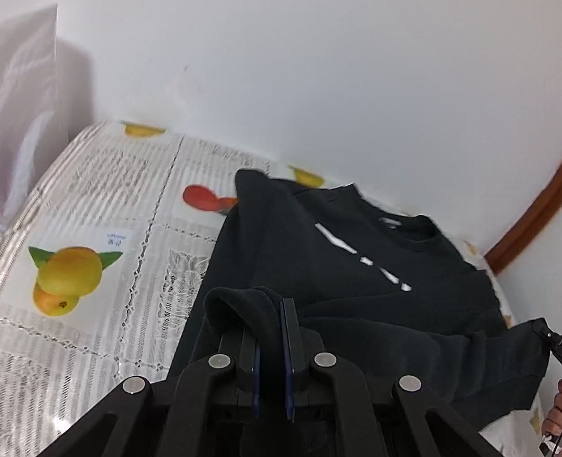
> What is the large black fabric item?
A long-sleeved top
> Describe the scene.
A black long-sleeved garment lies on a table covered with a light cloth printed with fruit and text. Dark gripper fingers with round metal fasteners reach in from the bottom, by a raised fold of the garment. A plain wall is behind the table, with a whitish plastic-like item at the left edge and part of a hand at the right edge.
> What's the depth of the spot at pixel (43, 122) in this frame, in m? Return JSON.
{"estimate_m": 0.229}
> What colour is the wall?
White
